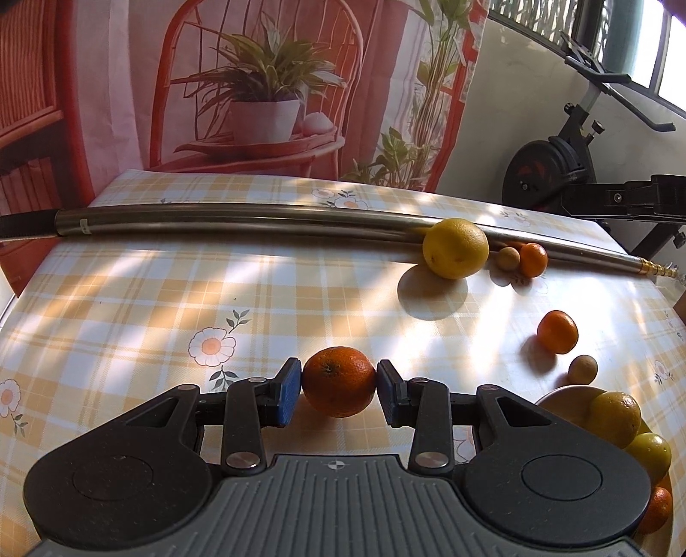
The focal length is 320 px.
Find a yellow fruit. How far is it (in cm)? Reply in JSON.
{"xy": [455, 246], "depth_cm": 24.2}
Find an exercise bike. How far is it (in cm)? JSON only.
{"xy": [541, 172], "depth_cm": 104.1}
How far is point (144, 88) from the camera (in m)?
0.33
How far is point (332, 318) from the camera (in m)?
0.22
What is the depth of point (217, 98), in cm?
41.2
